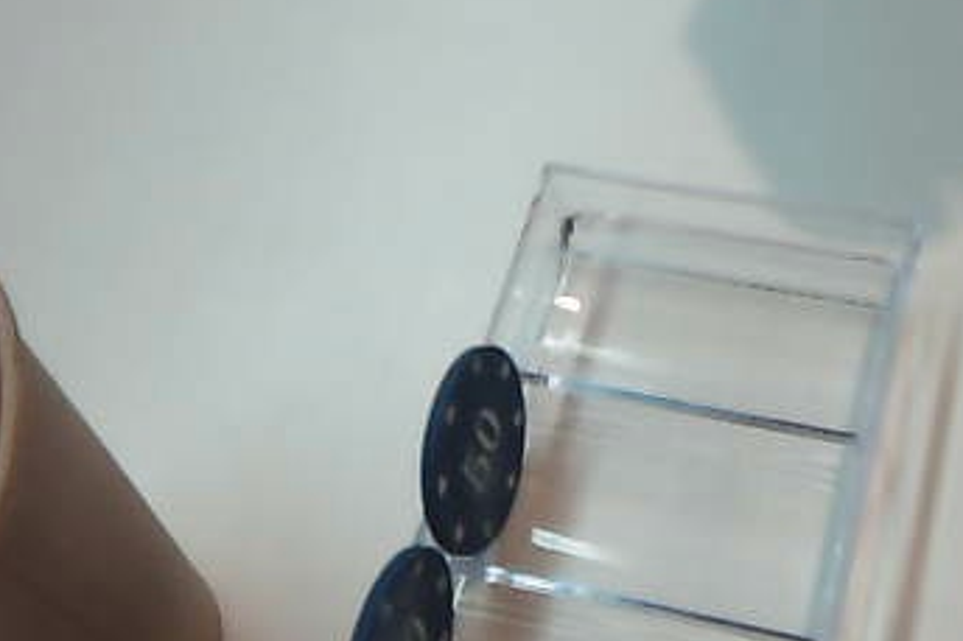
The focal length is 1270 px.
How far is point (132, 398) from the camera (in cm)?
26.7
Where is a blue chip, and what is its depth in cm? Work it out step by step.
Pixel: (471, 463)
Edges: (460, 555), (486, 347)
Apparent size = √((486 − 460)² + (555 − 347)²) = 210 px
Physical size ≈ 3.7 cm
Distance = focal length × physical size ÷ apparent size = 1270 × 3.7 ÷ 210 = 22.4 cm
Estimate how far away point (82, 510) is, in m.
0.177
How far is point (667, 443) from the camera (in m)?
0.250
